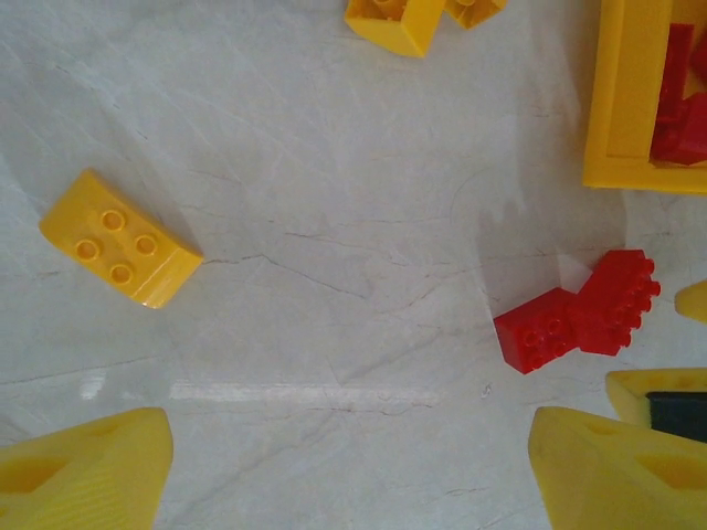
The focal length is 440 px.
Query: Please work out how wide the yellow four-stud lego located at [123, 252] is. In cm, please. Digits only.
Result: 3
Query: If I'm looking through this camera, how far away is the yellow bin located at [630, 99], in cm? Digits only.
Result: 21
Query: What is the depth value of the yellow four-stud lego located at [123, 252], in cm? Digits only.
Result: 18
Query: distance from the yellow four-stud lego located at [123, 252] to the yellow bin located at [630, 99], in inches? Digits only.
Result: 10
